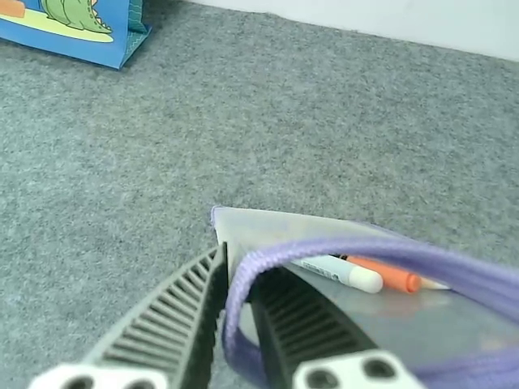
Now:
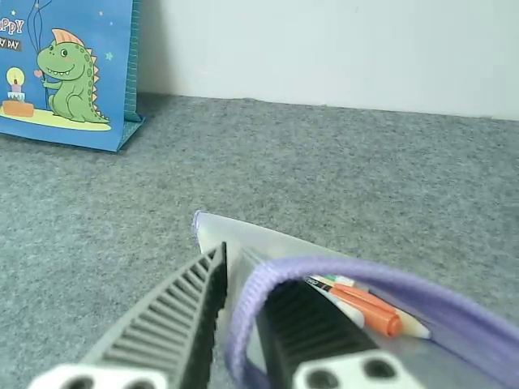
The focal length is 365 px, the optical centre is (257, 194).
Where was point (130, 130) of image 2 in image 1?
[134, 42]
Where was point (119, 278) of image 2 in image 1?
[123, 215]
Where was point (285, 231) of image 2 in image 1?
[297, 180]
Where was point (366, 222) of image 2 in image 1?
[383, 177]
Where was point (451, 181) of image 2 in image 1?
[480, 137]
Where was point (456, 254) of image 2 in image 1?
[472, 220]
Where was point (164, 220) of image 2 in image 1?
[170, 155]
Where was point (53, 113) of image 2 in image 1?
[47, 16]
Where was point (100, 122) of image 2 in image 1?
[101, 32]
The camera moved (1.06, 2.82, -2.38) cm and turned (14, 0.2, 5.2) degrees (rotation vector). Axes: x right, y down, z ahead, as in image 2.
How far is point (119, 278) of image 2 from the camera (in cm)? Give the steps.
Match in image 1: (123, 215)
Lens distortion: small
With the camera's turn undone = (123, 215) rotated by (-14, -0.2, -5.2) degrees = (122, 321)
Shift in y = 321 − 278 = 43 px
Pixels from centre = 321 − 194 = 127 px
Depth = (focal length × move down − pixels from centre × move ahead) ÷ shift = (365 × 2.82 − 127 × (-2.38)) ÷ 43 = (1029.3 − (-302.26)) ÷ 43 = 1331.56 ÷ 43 = 31.0 cm
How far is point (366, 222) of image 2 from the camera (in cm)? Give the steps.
Match in image 1: (383, 177)
Lens distortion: small
With the camera's turn undone = (383, 177) rotated by (-14, -0.2, -5.2) degrees = (385, 255)
Shift in y = 255 − 222 = 33 px
Pixels from centre = 255 − 194 = 61 px
Depth = (focal length × move down − pixels from centre × move ahead) ÷ shift = (365 × 2.82 − 61 × (-2.38)) ÷ 33 = (1029.3 − (-145.18)) ÷ 33 = 1174.48 ÷ 33 = 35.6 cm
